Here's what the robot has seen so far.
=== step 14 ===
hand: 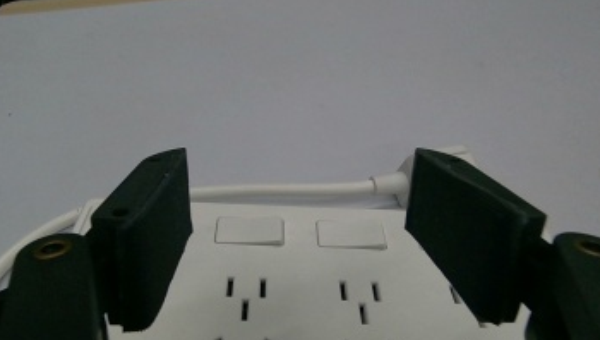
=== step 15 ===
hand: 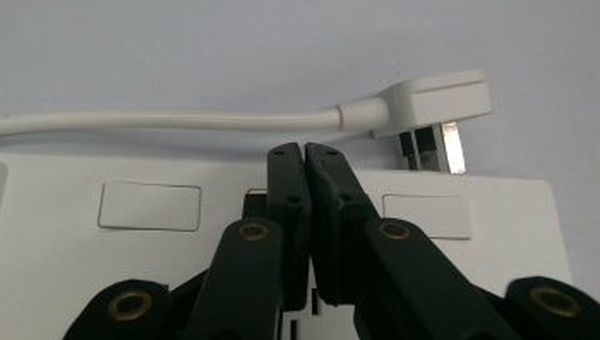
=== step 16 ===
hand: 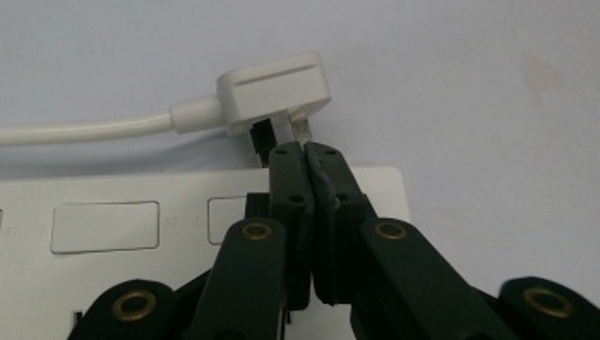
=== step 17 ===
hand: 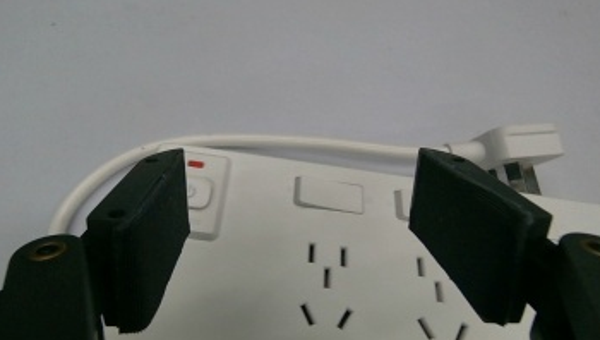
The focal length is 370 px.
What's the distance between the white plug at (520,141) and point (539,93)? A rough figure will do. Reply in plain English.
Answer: Approximately 10 centimeters.
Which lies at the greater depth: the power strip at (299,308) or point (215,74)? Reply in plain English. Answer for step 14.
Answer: Point (215,74) is deeper.
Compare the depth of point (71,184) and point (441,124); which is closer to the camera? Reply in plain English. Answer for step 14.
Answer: Point (71,184).
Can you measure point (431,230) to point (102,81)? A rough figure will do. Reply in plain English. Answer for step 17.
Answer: Approximately 19 centimeters.
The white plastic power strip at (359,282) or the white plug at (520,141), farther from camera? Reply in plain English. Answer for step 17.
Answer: The white plug lies farther out.
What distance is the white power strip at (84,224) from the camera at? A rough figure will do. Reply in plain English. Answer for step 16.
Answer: It's roughly 10 centimeters from the lens.
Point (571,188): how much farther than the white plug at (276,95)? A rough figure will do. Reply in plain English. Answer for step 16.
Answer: My estimate is 5 centimeters.
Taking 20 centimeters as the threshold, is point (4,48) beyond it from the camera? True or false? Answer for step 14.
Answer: True
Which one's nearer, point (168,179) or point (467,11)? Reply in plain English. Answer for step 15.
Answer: The nearer one is point (168,179).
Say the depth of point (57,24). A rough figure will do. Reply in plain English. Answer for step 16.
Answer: I'd estimate 15 centimeters.
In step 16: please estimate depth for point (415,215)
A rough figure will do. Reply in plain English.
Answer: About 15 centimeters from the camera.
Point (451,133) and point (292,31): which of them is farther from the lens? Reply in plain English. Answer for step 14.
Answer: Looks like point (292,31).
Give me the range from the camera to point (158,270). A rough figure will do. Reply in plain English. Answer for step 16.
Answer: Roughly 10 centimeters from the viewpoint.
